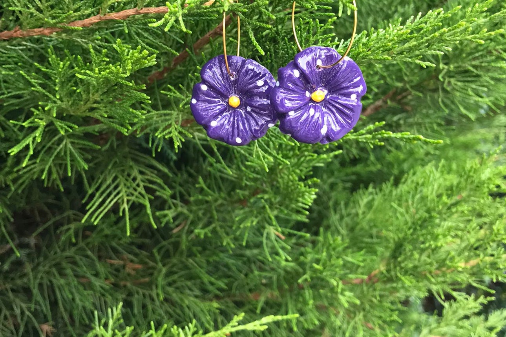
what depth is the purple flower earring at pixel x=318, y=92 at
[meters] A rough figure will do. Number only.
0.26

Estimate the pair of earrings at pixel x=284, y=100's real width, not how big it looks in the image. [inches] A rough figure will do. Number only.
3

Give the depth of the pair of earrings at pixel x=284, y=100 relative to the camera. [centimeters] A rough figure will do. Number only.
26

